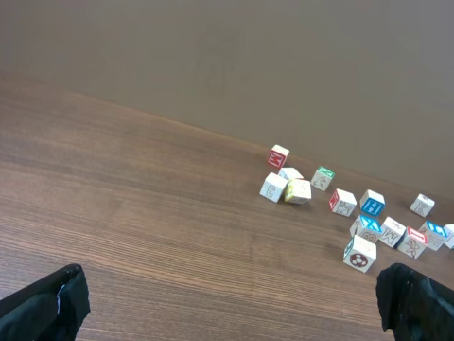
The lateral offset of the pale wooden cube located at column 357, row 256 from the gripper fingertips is 0.153 meters to the right.
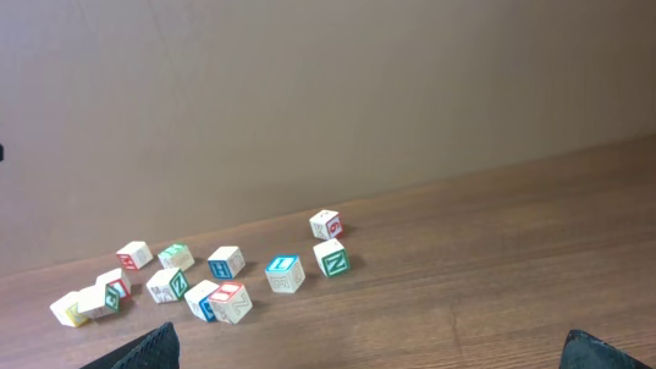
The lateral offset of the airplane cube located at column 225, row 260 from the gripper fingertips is 0.181 meters to the left.
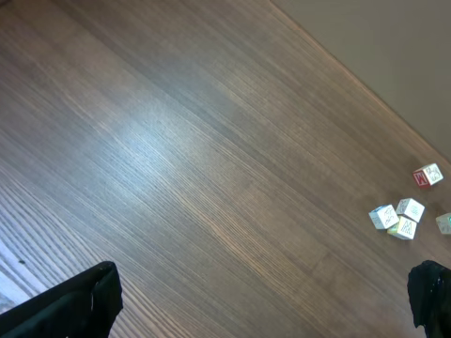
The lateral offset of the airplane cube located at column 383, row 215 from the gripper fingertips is 0.182 meters to the right.
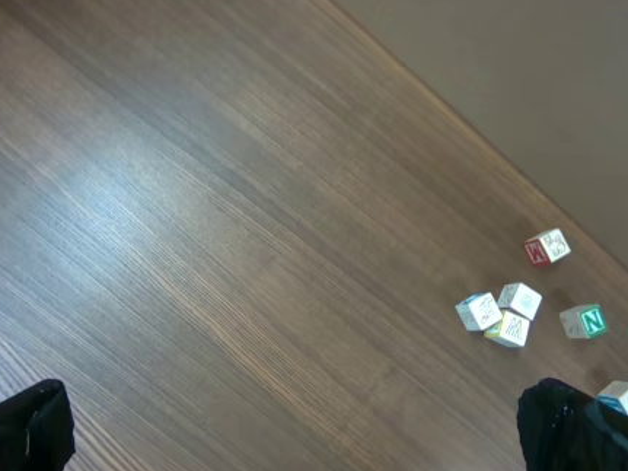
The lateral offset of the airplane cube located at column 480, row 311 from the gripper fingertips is 0.182 meters to the right.
